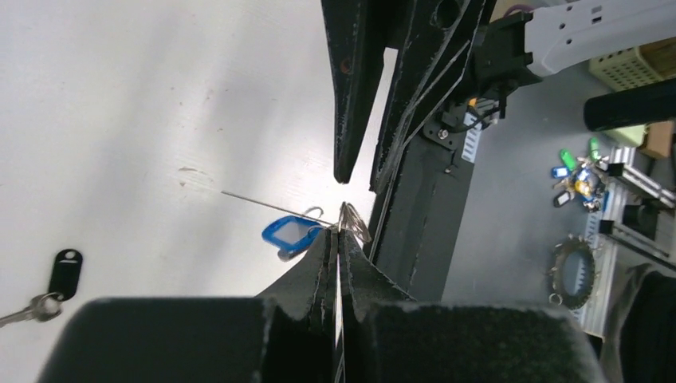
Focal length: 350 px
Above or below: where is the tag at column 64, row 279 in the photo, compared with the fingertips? below
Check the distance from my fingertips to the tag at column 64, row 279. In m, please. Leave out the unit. 0.314
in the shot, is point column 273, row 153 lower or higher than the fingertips higher
